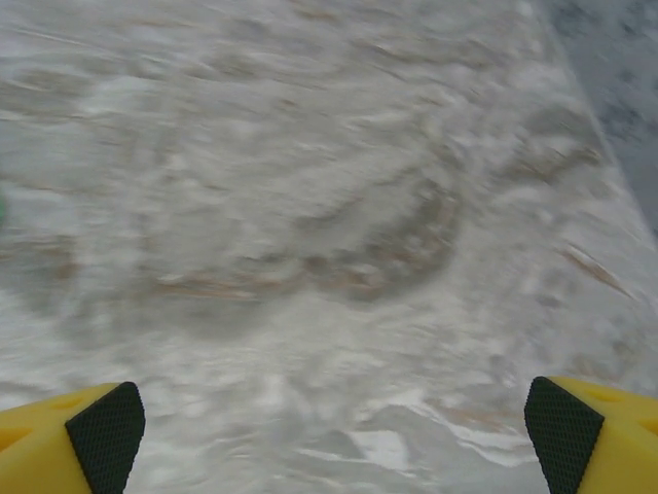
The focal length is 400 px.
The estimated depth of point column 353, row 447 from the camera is 22.7 cm.
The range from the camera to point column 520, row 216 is 28.2 cm.
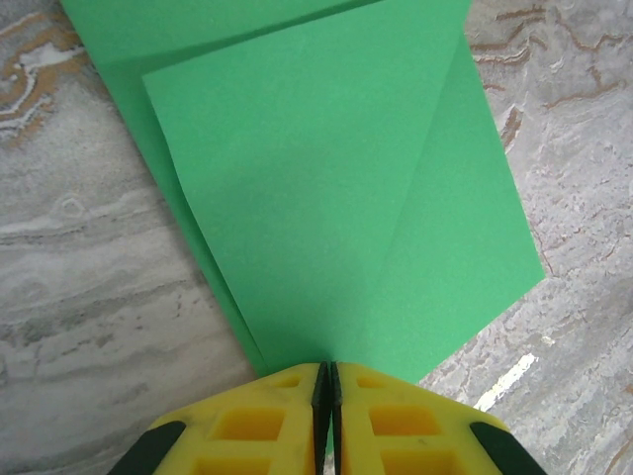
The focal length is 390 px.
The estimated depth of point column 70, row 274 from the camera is 7.2 cm.
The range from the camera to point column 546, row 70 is 12.5 cm.
